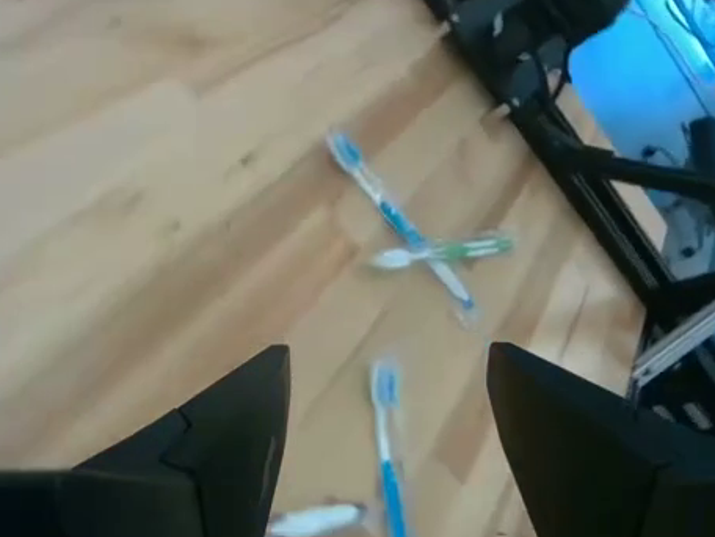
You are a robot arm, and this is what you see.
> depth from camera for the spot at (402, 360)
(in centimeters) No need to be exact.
37 centimeters.
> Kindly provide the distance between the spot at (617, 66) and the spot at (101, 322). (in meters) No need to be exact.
3.63 meters.
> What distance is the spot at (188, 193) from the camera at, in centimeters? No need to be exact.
32 centimeters.
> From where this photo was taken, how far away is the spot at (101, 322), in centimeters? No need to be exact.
26 centimeters.
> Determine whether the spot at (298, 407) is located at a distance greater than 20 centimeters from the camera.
Yes.
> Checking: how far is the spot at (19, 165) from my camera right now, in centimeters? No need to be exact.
26 centimeters.
